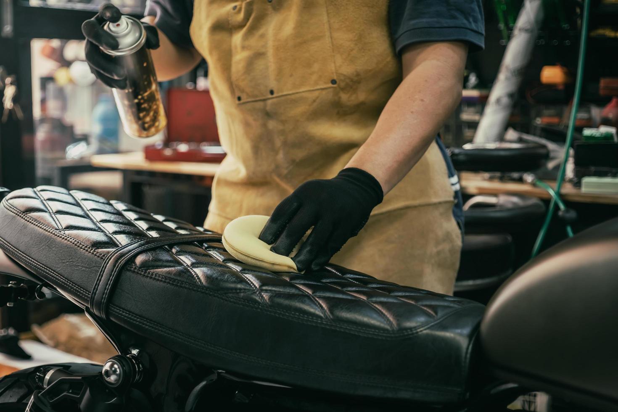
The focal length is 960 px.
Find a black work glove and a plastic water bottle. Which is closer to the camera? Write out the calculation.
Black work glove: at (323, 214), depth ≈ 123.1 cm
Plastic water bottle: at (105, 126), depth ≈ 369.2 cm
Compare the depths: 123.1 < 369.2
Closer: black work glove
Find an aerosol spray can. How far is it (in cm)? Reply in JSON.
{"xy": [138, 81], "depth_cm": 156.6}
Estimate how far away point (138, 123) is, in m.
1.65
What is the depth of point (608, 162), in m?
2.44
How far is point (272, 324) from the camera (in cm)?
106.3
